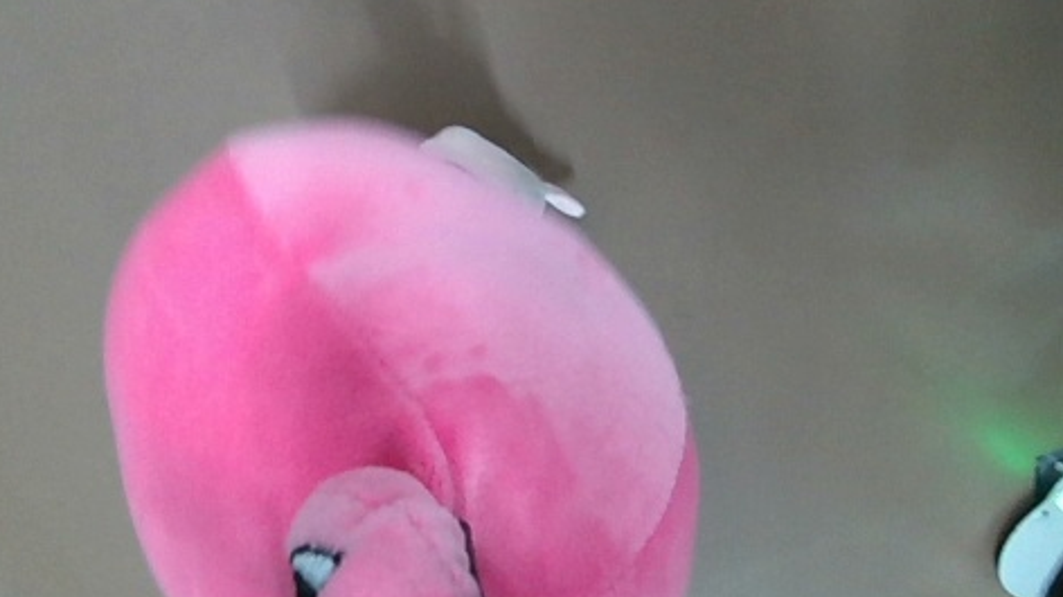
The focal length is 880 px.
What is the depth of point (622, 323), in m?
0.177
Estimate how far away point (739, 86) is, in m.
0.595
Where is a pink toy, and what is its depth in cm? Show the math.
Position in the image: (370, 352)
Edges: (156, 571), (615, 278)
Size in pixels = √((615 - 156)² + (571 - 278)²) = 545 px
True size ≈ 10.5 cm
Depth = focal length × true size / size in pixels = 880 × 10.5 / 545 = 17.0 cm
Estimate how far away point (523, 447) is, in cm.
15.6
